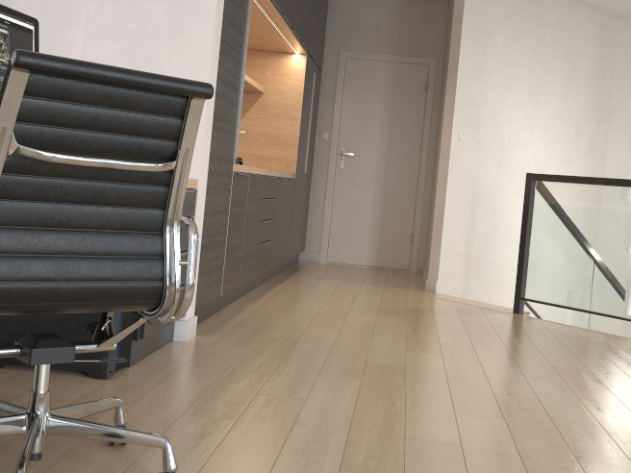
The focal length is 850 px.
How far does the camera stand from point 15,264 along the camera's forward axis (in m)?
1.89

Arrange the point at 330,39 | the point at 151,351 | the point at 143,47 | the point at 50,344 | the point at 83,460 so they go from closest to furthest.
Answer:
the point at 50,344 < the point at 83,460 < the point at 151,351 < the point at 143,47 < the point at 330,39

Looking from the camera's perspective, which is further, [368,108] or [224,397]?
[368,108]

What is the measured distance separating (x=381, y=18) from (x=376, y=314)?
158 inches

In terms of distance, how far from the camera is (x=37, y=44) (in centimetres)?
315

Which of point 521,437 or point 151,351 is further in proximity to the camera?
point 151,351

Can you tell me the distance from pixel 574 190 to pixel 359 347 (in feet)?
7.47

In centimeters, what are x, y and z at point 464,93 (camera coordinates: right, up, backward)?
(121, 116, -682)

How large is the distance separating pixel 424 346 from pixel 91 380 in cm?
184

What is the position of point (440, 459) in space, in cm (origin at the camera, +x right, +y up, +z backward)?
(37, -66, -256)

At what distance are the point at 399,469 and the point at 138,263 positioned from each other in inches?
37.7

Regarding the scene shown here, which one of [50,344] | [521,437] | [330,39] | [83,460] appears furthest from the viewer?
[330,39]

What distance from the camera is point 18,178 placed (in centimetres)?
187

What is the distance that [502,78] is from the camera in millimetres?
7100

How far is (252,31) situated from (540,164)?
290 cm

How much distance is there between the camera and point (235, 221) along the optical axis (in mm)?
4919

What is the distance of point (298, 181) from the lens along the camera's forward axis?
7538 millimetres

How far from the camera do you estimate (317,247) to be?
8546 mm

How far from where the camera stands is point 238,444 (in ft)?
8.36

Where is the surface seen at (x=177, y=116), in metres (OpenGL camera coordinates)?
(-0.32, 0.28, -2.02)

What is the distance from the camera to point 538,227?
589 centimetres

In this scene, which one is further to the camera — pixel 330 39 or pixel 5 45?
pixel 330 39

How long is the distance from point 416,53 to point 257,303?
393cm
